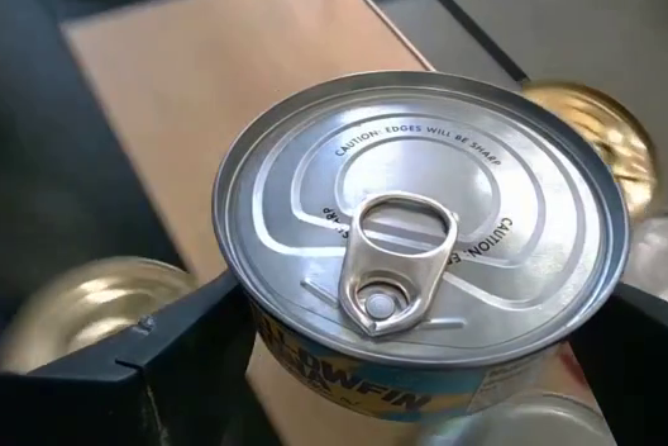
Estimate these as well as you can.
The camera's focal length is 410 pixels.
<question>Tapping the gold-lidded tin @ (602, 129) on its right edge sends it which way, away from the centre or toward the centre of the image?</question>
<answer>toward the centre</answer>
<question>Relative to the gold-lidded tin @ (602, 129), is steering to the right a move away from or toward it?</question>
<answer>toward</answer>
